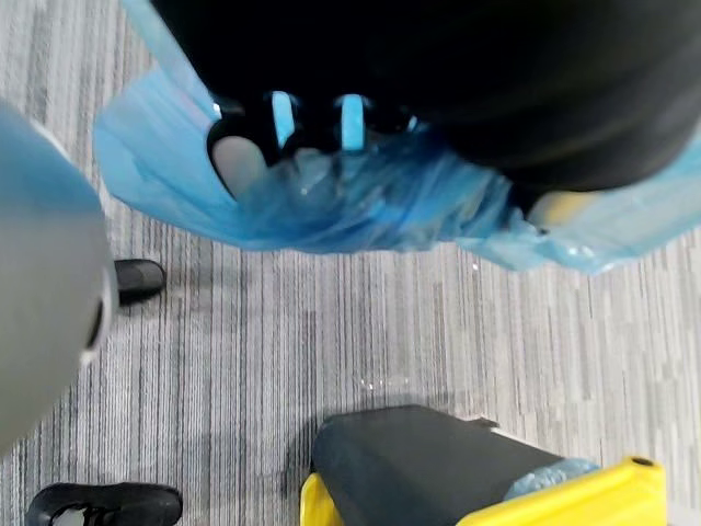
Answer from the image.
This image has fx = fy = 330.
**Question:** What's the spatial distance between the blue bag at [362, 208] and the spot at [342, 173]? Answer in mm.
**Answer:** Around 10 mm.

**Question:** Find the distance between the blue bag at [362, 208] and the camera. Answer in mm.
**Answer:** Around 89 mm.

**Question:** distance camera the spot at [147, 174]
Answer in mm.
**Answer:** Around 150 mm.

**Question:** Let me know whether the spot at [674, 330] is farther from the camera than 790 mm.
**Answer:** Yes.

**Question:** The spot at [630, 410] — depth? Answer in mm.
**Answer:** Around 1028 mm.

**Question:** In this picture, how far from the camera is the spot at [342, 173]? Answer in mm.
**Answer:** Around 84 mm.

